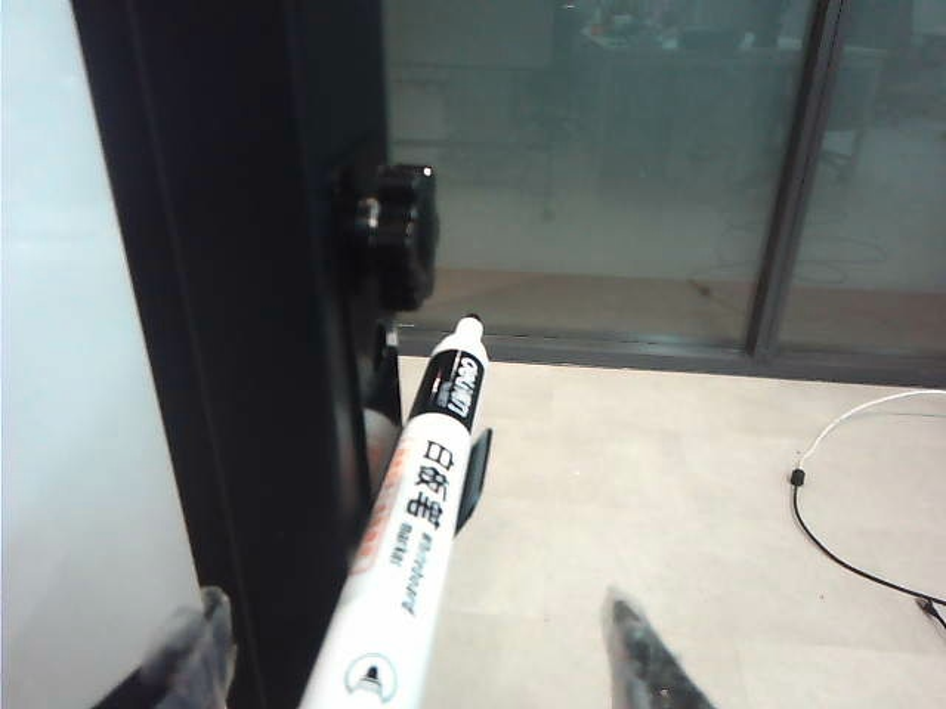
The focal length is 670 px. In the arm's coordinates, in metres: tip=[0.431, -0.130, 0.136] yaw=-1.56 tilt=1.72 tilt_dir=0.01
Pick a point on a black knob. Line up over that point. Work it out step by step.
Black knob: at (398, 234)
Where the gripper would land: (418, 613)
Gap right in the image ≈ -0.005 m
Gap up in the image ≈ 0.015 m
Image right, in the arm's axes = (cos(yaw), sin(yaw)) = (cos(-1.56), sin(-1.56)) = (0.011, -1.000)
Image up, in the arm's axes = (-sin(yaw), cos(yaw)) = (1.000, 0.011)
Move = gap right · image right + gap up · image up = -0.005 · (0.011, -1.000) + 0.015 · (1.000, 0.011) = (0.015, 0.005) m
New position = tip + move = (0.431, -0.130) + (0.015, 0.005) = (0.446, -0.125) m
Length of the move = √(0.015² + 0.005²) = 0.016 m
Lined up already (within 0.02 m)? 0.016 < 0.02, so yes
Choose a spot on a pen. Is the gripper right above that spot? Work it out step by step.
Pen: at (413, 533)
Where the gripper would land: (418, 613)
Gap right in the image ≈ -0.003 m
Gap up in the image ≈ 0.011 m
Image right, in the arm's axes = (cos(yaw), sin(yaw)) = (cos(-1.56), sin(-1.56)) = (0.011, -1.000)
Image up, in the arm's axes = (-sin(yaw), cos(yaw)) = (1.000, 0.011)
Move = gap right · image right + gap up · image up = -0.003 · (0.011, -1.000) + 0.011 · (1.000, 0.011) = (0.011, 0.003) m
New position = tip + move = (0.431, -0.130) + (0.011, 0.003) = (0.442, -0.127) m
Length of the move = √(0.011² + 0.003²) = 0.011 m
Lined up (within 0.02 m)? 0.011 < 0.02, so yes
